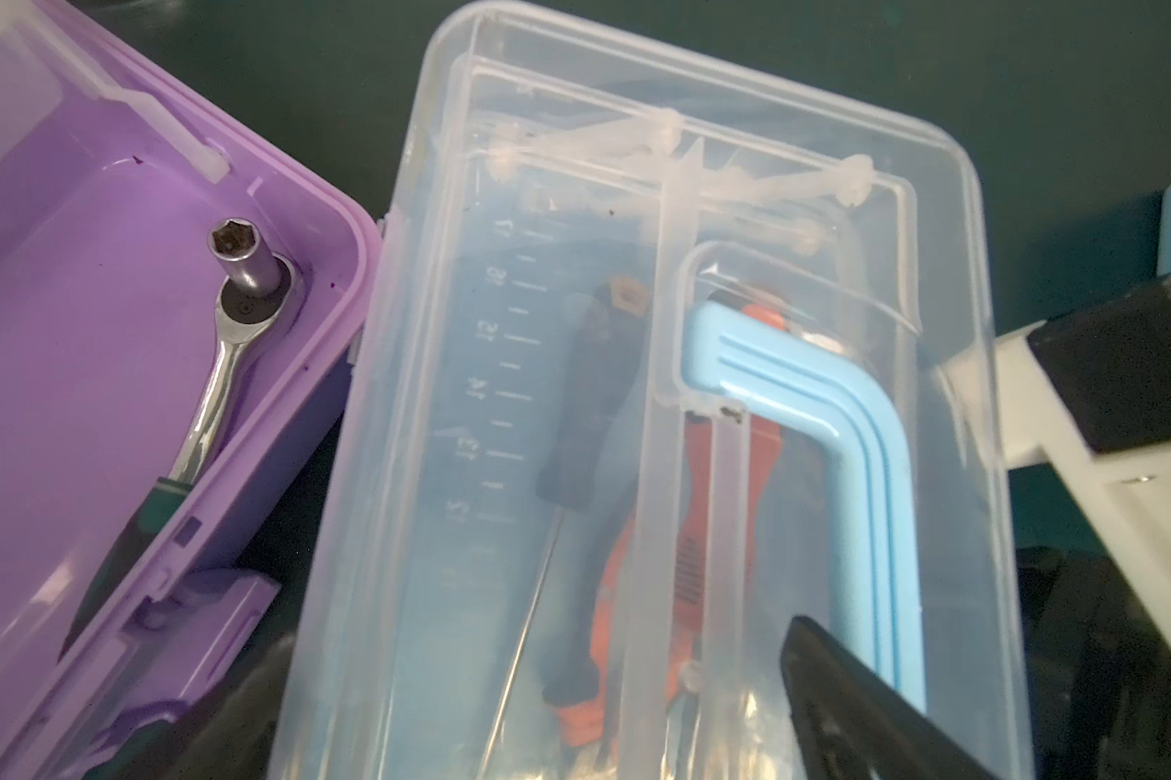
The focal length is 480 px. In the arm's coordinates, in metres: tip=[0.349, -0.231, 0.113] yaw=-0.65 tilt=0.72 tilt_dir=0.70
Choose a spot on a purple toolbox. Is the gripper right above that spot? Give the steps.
Purple toolbox: at (57, 172)
Spot straight below the gripper: (501, 580)
Offset right in the image ~ -0.180 m
Offset up in the image ~ 0.149 m
Image right, in the arm's axes = (cos(yaw), sin(yaw)) = (cos(-0.65), sin(-0.65)) = (0.796, -0.605)
Image up, in the arm's axes = (-sin(yaw), cos(yaw)) = (0.605, 0.796)
Move = offset right * image right + offset up * image up = -0.180 * (0.796, -0.605) + 0.149 * (0.605, 0.796) = (-0.053, 0.228) m
Goal = tip + move = (0.349, -0.231) + (-0.053, 0.228) = (0.296, -0.003) m
Length of the move = sqrt((-0.053)**2 + 0.228**2) = 0.234 m
Lined up (within 0.02 m)? 0.234 >= 0.02, so no
